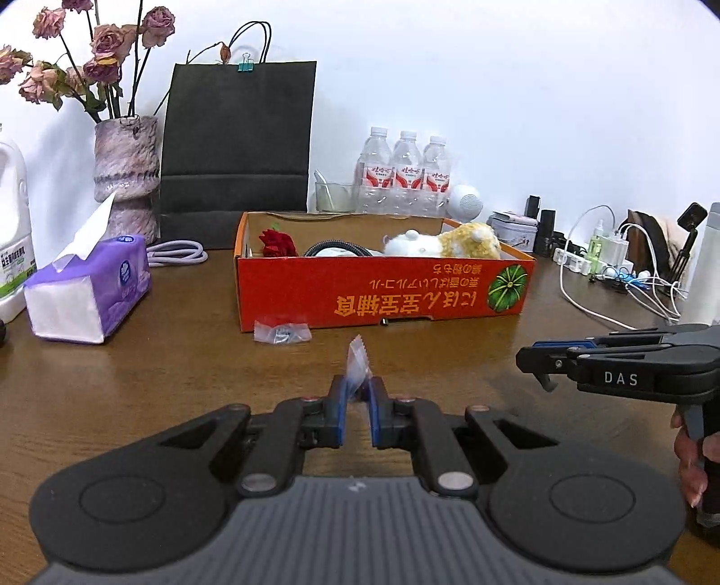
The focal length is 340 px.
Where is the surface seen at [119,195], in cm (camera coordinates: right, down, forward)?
(-40.1, -17.9, 44.1)

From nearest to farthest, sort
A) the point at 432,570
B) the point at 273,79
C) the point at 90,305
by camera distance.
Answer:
the point at 432,570
the point at 90,305
the point at 273,79

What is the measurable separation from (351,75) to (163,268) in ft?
1.648

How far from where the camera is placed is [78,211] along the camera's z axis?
524mm

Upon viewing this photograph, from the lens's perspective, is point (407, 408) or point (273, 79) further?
point (273, 79)

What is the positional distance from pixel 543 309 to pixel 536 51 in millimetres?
703

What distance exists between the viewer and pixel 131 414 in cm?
17.9

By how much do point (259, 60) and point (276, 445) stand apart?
63.9cm

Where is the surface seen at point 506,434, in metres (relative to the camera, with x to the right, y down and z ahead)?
(0.041, 0.036, 0.081)

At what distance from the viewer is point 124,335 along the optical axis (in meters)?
0.260

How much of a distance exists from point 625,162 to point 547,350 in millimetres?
1062

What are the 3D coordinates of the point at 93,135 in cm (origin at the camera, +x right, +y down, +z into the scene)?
(-55.0, -34.5, 47.2)

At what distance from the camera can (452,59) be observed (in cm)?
57.8

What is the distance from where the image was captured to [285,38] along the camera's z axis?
497 mm

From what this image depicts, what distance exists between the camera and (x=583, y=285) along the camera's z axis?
54.2 cm

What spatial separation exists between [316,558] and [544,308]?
458 mm

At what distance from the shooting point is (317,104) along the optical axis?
57.6 cm

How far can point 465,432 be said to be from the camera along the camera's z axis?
0.087 metres

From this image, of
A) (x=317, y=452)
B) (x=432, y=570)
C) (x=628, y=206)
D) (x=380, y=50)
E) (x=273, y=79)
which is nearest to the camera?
(x=432, y=570)

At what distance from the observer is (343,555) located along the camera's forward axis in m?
0.041

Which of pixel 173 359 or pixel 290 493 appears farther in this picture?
pixel 173 359

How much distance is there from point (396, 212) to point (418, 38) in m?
0.398

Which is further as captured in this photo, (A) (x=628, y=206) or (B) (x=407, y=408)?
(A) (x=628, y=206)
